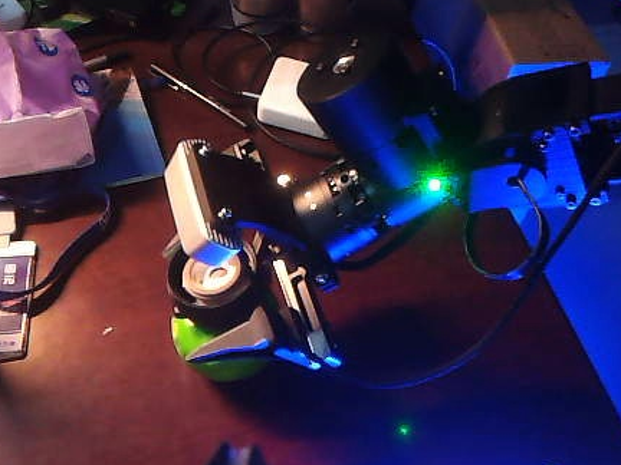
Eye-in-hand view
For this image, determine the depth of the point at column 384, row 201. 38.8 centimeters.
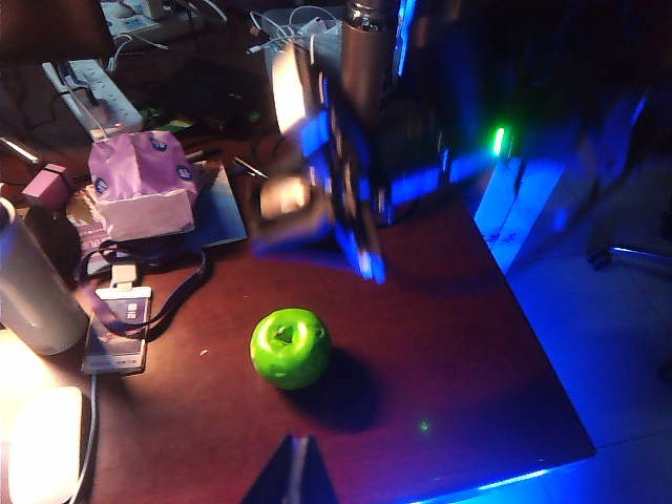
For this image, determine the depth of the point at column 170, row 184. 57.6 centimeters.
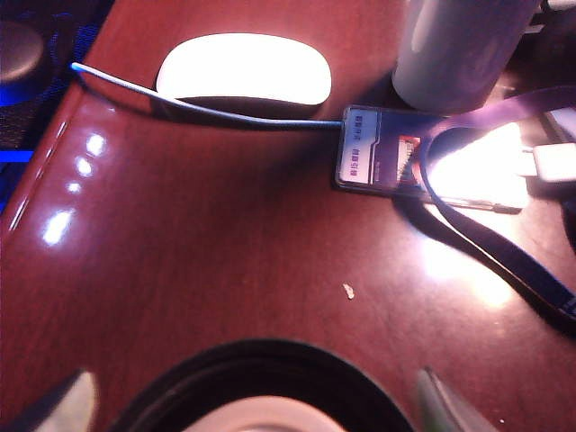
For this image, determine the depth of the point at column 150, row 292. 19.9 centimeters.
